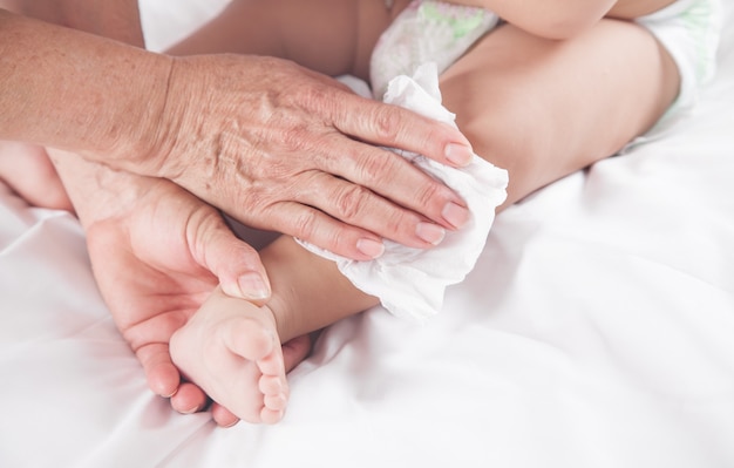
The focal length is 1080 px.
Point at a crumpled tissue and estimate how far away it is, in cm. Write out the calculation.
Location: (456, 249)
Endpoints: (409, 317), (435, 66)
Apparent span = √((435 − 409)² + (317 − 66)²) = 252 px
True span ≈ 14.5 cm
Distance from the camera = focal length × true span ÷ apparent span = 1080 × 14.5 ÷ 252 = 62.1 cm
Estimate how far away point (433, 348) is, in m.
0.62
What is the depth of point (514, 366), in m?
0.59
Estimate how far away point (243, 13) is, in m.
0.83
